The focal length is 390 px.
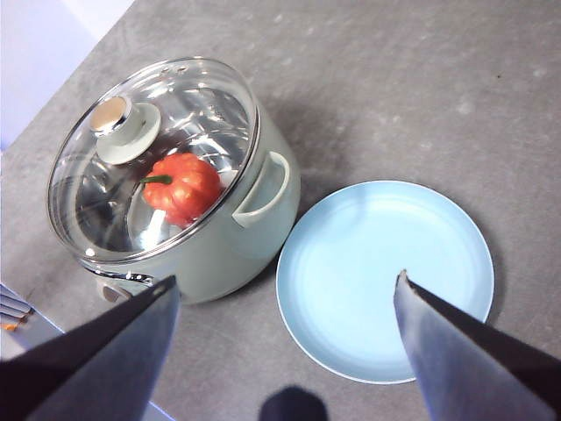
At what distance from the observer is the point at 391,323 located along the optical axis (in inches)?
14.42

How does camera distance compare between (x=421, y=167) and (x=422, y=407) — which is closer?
(x=422, y=407)

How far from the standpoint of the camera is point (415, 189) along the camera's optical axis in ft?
1.306

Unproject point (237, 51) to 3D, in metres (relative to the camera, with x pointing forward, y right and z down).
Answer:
(0.665, -0.085, -0.265)

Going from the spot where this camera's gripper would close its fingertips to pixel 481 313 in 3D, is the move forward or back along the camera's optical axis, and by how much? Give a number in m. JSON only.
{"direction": "forward", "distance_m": 0.194}

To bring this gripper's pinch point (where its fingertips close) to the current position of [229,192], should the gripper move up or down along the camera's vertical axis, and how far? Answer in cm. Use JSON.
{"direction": "up", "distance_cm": 4.0}

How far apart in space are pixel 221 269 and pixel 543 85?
1.292 feet

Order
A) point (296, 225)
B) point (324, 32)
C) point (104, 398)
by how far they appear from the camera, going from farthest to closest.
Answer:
1. point (324, 32)
2. point (296, 225)
3. point (104, 398)

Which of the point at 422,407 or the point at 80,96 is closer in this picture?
the point at 422,407

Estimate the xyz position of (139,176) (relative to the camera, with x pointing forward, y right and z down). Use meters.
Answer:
(0.466, -0.174, -0.038)

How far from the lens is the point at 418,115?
0.470m

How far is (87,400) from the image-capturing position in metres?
0.079

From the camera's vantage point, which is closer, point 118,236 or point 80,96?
point 118,236

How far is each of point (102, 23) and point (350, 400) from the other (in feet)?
4.585

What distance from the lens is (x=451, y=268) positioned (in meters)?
0.369

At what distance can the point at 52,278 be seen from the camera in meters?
0.551

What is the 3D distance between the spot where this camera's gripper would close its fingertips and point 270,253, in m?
0.277

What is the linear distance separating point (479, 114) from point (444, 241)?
16.1 cm

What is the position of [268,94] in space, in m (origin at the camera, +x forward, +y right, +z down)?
(0.583, -0.028, -0.170)

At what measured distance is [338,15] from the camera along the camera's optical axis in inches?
24.21

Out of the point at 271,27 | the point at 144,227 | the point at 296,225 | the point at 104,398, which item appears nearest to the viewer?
the point at 104,398

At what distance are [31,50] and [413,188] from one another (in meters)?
1.309

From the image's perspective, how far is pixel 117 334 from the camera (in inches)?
3.50

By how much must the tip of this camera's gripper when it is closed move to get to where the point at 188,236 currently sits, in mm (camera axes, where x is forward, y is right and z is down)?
(196, -83, -3)

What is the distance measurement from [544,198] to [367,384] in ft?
0.781

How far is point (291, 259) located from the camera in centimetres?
41.9

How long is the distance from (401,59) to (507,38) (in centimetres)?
12.4
